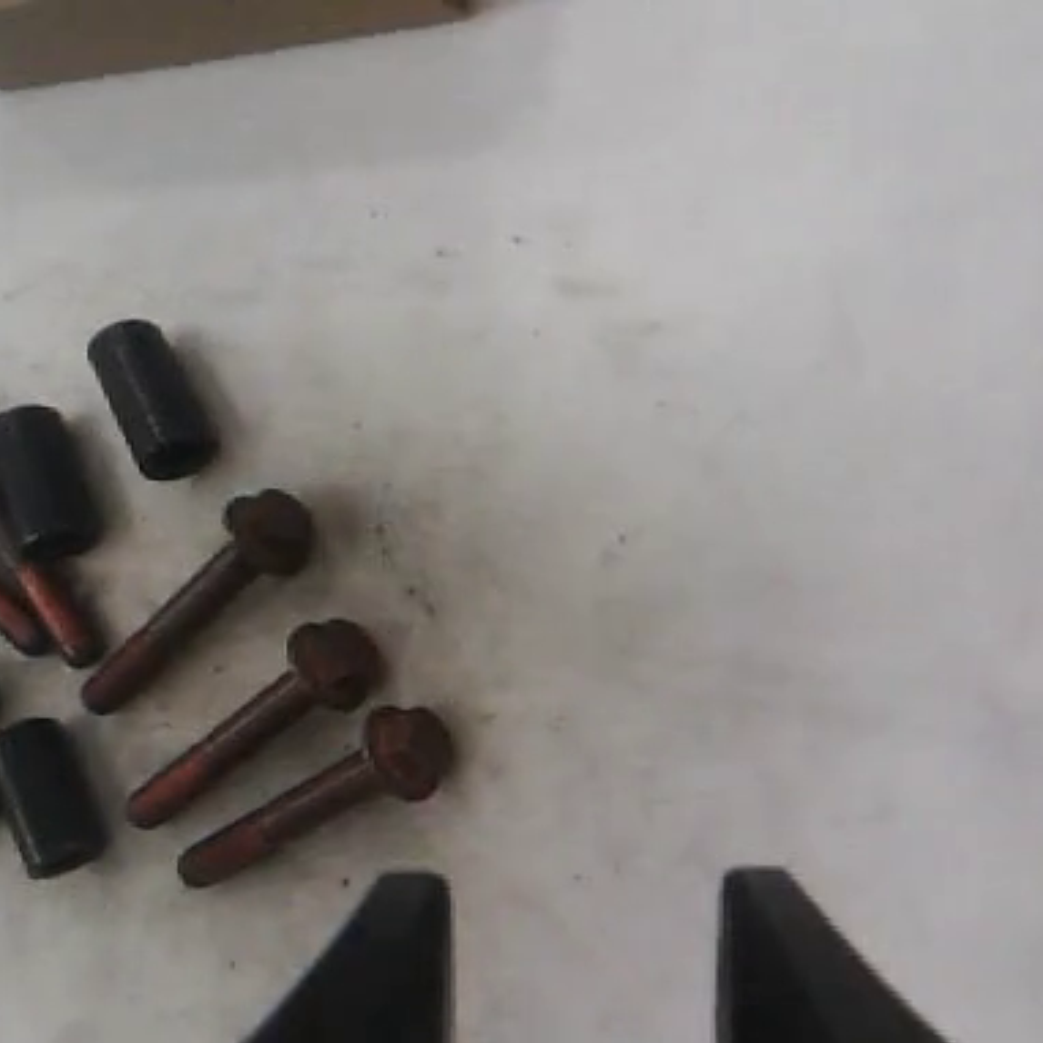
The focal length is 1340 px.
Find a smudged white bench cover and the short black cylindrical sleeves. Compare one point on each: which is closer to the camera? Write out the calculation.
Smudged white bench cover: at (1019, 410), depth ≈ 22.5 cm
Short black cylindrical sleeves: at (154, 397), depth ≈ 30.2 cm
Depths: 22.5 < 30.2
Closer: smudged white bench cover
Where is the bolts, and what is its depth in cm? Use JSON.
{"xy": [244, 730], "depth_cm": 28.9}
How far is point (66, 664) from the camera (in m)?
0.329
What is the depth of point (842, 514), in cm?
23.9
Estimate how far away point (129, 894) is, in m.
0.317
